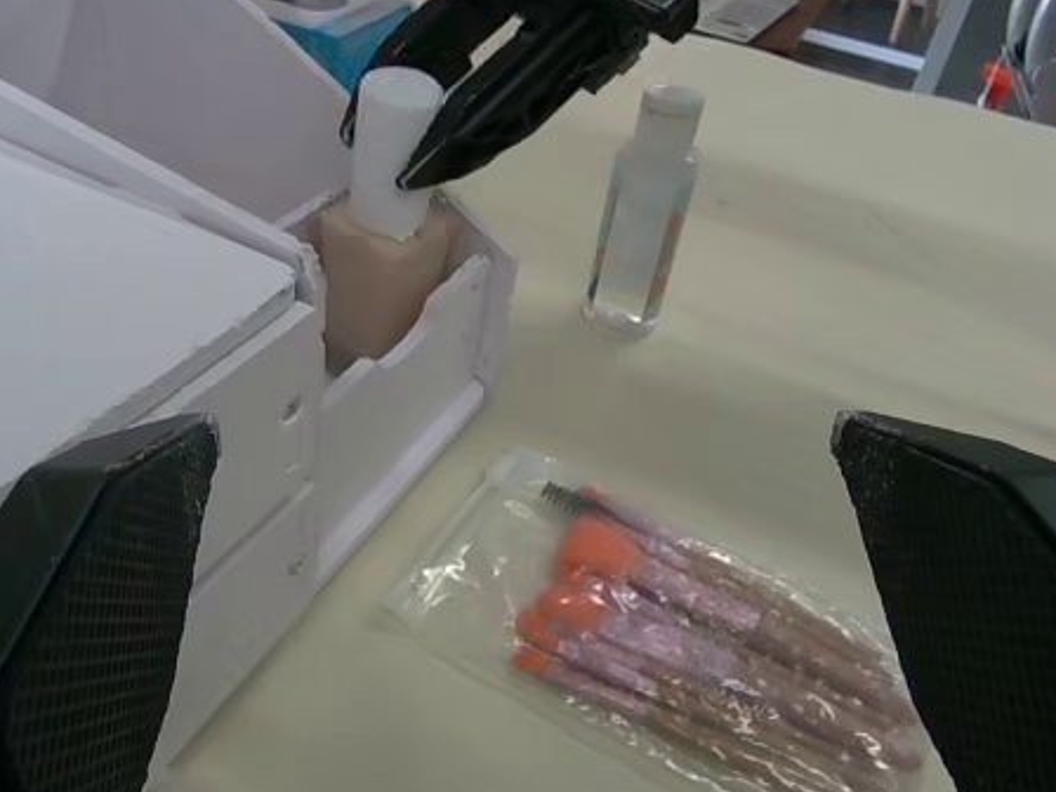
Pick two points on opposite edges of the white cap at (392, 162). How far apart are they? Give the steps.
Actual size ~ 4.9 cm
Edges: (383, 235), (405, 69)
Apparent size = sqrt((405 - 383)**2 + (235 - 69)**2) = 167 px
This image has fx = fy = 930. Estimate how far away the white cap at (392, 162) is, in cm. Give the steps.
Distance = focal length * actual size / apparent size = 930 * 4.9 / 167 = 27.3 cm
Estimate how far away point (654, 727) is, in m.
0.244
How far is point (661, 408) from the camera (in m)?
0.352
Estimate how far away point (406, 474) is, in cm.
30.4
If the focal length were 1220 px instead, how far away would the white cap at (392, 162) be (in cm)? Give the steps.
Distance = focal length * actual size / apparent size = 1220 * 4.9 / 167 = 35.8 cm
